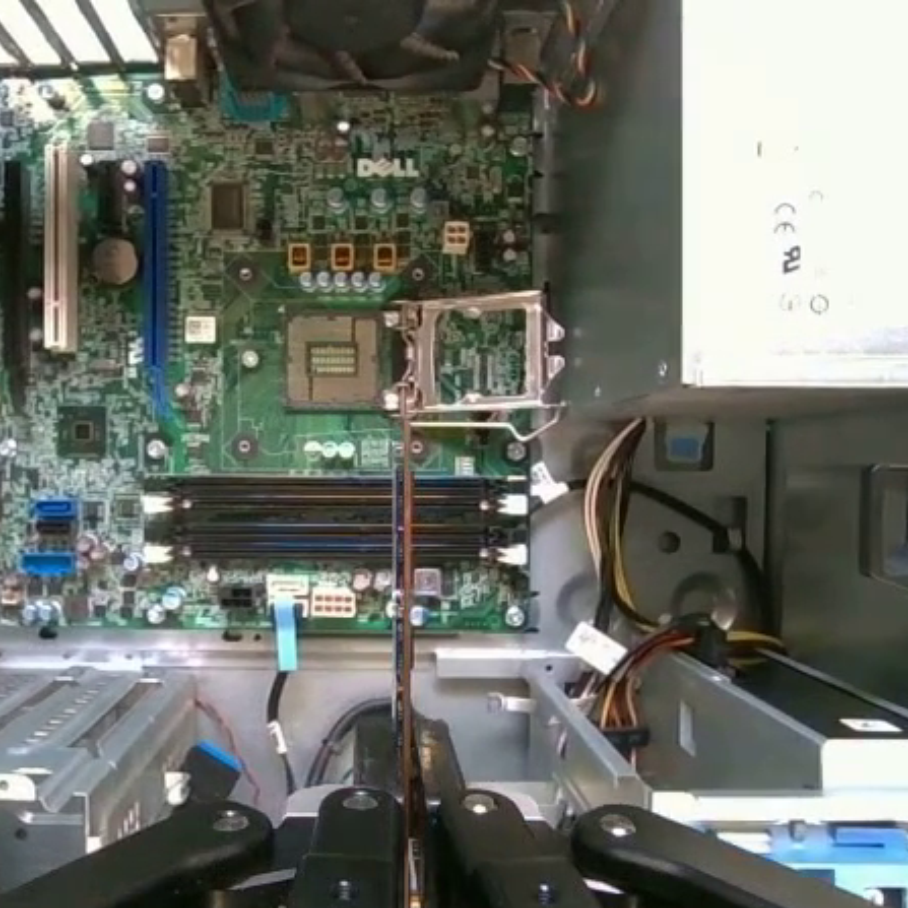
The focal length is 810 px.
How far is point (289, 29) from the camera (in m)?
0.260
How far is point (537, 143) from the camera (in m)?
0.349
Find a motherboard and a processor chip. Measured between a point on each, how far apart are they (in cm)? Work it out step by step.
Motherboard: pixel (202, 265), depth ~ 35.0 cm
Processor chip: pixel (332, 350), depth ~ 34.8 cm
Offset across the image ~ 6.8 cm
Depth offset = 35.0 - 34.8 = 0.2 cm
Straight-line distance = sqrt(offset across the image**2 + depth offset**2) = sqrt(6.8**2 + 0.2**2) = 6.8 cm
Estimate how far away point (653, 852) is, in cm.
10.3
